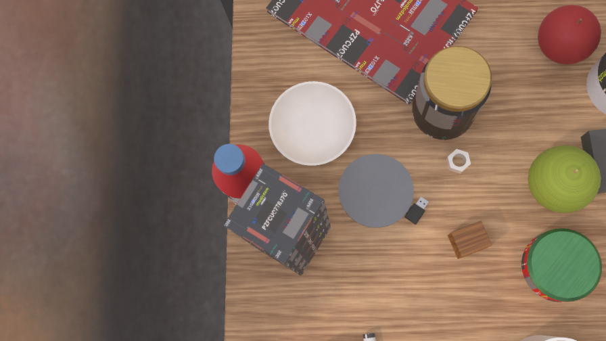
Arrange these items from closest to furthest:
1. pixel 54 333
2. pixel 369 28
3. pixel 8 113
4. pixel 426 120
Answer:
pixel 8 113, pixel 54 333, pixel 426 120, pixel 369 28

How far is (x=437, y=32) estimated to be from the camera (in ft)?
2.812

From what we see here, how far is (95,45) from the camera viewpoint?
2.246 ft

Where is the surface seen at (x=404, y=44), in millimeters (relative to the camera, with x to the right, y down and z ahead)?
(132, -165, 857)

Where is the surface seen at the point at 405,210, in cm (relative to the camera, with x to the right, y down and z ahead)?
(12.8, 5.0, 81.8)

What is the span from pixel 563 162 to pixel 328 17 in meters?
0.352

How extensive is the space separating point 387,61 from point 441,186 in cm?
17.7

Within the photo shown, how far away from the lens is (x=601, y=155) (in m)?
0.789

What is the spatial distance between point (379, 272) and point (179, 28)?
0.501m

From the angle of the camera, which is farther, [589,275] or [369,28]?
[369,28]

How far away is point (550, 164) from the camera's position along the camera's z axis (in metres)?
0.754

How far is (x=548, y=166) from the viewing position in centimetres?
75.5

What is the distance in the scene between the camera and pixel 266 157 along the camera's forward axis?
2.790 feet

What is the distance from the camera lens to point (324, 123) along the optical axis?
2.790ft

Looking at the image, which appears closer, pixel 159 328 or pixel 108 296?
pixel 108 296

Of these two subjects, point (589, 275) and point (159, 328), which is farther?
point (159, 328)

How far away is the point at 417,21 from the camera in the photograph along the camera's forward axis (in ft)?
2.829

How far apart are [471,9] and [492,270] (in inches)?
13.37

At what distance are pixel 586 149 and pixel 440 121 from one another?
199mm

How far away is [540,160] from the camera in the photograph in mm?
768

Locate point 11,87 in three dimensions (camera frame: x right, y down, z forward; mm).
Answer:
(-228, -65, 513)

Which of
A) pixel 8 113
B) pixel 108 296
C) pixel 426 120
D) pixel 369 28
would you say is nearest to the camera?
pixel 8 113

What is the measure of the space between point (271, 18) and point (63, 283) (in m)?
0.461
